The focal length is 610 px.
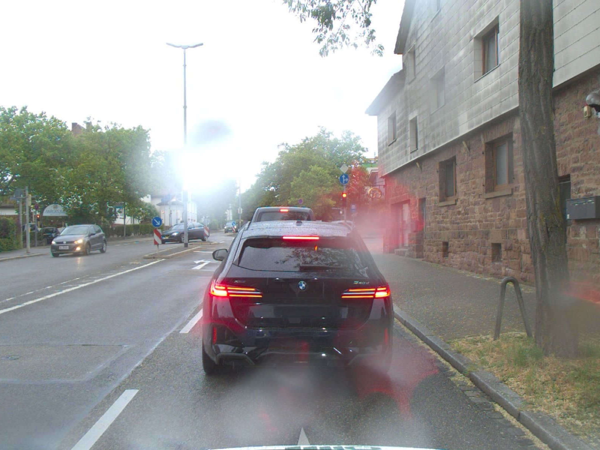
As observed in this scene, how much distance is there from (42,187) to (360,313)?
55238 mm

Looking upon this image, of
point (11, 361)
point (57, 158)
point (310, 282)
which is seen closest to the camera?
point (310, 282)

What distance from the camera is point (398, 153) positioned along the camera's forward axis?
77.4 ft

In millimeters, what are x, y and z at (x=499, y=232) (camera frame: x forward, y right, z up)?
(14206, 4684, -171)

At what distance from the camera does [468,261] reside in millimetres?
16261

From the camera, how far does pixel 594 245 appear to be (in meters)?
10.2

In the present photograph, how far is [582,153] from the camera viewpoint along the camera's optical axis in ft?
35.0

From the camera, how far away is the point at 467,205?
54.8ft

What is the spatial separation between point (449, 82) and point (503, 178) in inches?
142

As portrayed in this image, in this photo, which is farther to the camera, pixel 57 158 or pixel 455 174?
pixel 57 158

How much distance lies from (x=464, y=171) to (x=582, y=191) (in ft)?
20.8

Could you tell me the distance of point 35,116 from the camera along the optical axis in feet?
182

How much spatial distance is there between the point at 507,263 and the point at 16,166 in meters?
48.2

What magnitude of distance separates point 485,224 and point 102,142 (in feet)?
160

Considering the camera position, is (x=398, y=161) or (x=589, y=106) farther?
(x=398, y=161)

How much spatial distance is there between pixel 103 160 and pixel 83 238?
29698 mm

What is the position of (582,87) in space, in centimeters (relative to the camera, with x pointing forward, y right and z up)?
(1067, 500, 232)

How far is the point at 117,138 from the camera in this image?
57693 mm

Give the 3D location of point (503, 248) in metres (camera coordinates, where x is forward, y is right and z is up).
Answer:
(14.49, 4.87, -0.53)

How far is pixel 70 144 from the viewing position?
2223 inches

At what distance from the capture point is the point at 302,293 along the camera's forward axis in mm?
5316

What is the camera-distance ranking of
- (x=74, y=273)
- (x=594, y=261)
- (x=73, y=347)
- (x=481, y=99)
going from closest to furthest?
(x=73, y=347) → (x=594, y=261) → (x=481, y=99) → (x=74, y=273)

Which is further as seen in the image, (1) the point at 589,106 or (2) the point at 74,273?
(2) the point at 74,273
